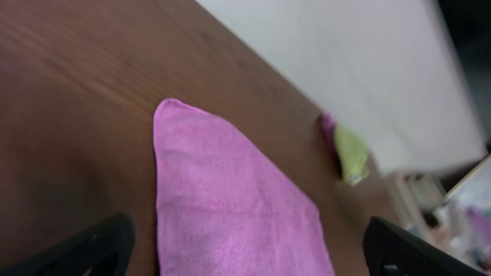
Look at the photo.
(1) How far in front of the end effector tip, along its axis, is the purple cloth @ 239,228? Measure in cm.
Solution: 14.9
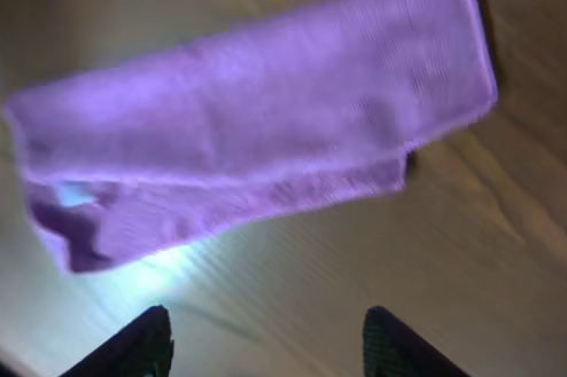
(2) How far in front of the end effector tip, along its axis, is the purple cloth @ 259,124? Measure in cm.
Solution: 17.6
